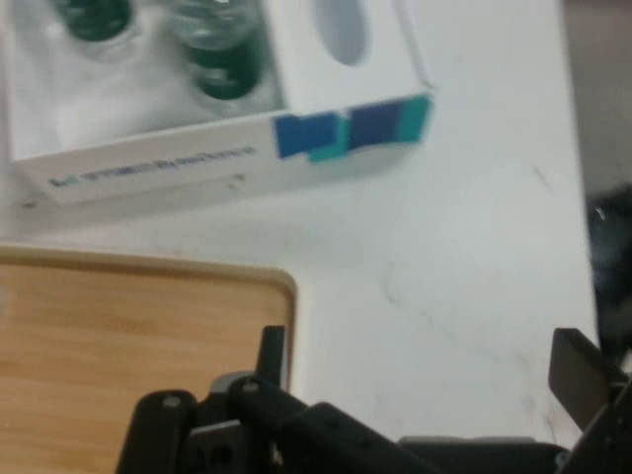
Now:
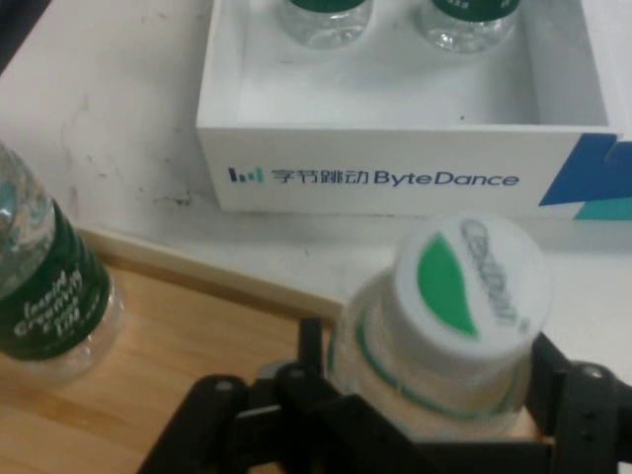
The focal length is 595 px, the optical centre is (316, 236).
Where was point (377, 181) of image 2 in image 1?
[160, 166]
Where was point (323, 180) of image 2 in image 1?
[121, 173]
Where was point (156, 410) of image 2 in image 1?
[41, 352]
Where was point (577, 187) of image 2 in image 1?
[295, 144]
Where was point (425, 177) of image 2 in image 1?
[190, 158]
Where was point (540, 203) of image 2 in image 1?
[278, 158]
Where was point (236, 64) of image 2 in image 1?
[44, 93]
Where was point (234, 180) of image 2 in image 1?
[58, 185]
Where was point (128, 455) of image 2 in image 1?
[29, 384]
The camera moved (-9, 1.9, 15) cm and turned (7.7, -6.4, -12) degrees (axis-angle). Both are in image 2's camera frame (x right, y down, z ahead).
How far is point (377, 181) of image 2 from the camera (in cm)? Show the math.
Match in image 1: (160, 166)
Lens distortion: small
Without the rotation = (160, 166) rotated by (-7.7, 6.4, 12) degrees = (239, 223)
Shift in x = 239 − 377 = -138 px
Pixels from centre = 239 − 316 = -77 px
Depth = (focal length × move right − pixels from centre × move ahead) / shift = (595 × (-9) − (-77) × 15) / (-138) = (-5355 − (-1155)) / (-138) = -4200 / (-138) = 30.4 cm
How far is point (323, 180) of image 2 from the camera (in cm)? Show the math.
Match in image 1: (121, 173)
Lens distortion: small
Without the rotation = (121, 173) rotated by (-7.7, 6.4, 12) degrees = (202, 222)
Shift in x = 202 − 323 = -121 px
Pixels from centre = 202 − 316 = -114 px
Depth = (focal length × move right − pixels from centre × move ahead) / shift = (595 × (-9) − (-114) × 15) / (-121) = (-5355 − (-1710)) / (-121) = -3645 / (-121) = 30.1 cm
